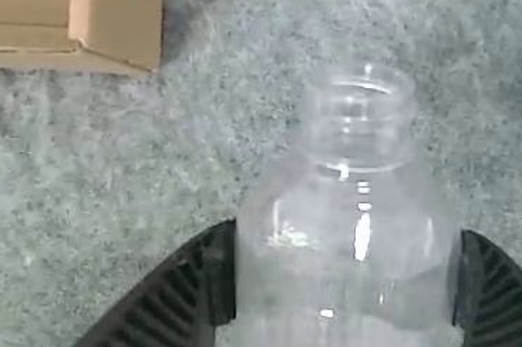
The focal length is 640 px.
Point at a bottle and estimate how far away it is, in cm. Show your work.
Position in the image: (350, 233)
Edge pixels: (237, 273), (449, 278)
Size in pixels = √((449 - 237)² + (278 - 273)²) = 212 px
Physical size ≈ 4.3 cm
Depth = focal length × physical size / size in pixels = 640 × 4.3 / 212 = 13.0 cm
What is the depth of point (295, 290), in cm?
12.7
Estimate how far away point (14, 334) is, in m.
0.20
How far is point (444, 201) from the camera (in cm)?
20.0
